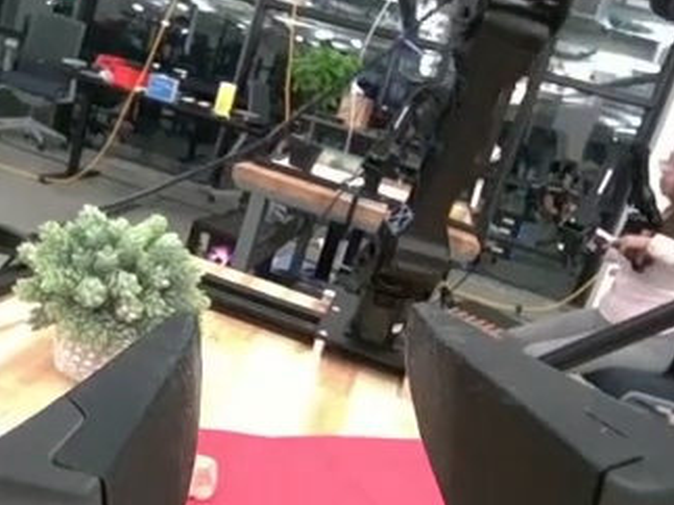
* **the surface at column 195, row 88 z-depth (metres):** 4.29
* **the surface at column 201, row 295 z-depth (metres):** 0.55
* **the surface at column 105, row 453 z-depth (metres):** 0.06
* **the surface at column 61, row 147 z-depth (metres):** 4.57
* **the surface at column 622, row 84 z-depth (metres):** 4.46
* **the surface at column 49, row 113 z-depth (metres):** 4.53
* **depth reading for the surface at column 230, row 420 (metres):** 0.57
